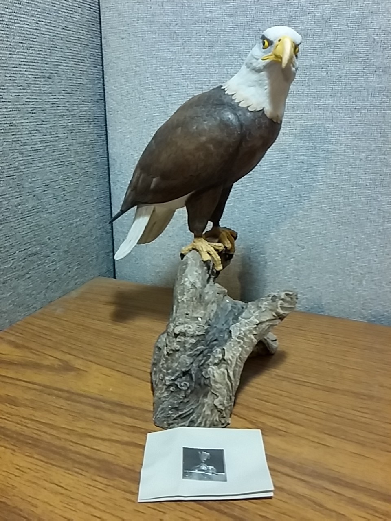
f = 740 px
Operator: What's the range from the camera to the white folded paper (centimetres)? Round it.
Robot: ~62 cm.
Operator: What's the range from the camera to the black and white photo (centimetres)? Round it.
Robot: ~62 cm.
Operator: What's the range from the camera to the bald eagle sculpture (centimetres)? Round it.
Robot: ~71 cm.
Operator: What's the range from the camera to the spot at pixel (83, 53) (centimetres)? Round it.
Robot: ~93 cm.
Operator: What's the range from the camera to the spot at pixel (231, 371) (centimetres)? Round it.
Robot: ~70 cm.
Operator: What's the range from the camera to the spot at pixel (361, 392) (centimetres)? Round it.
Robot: ~73 cm.
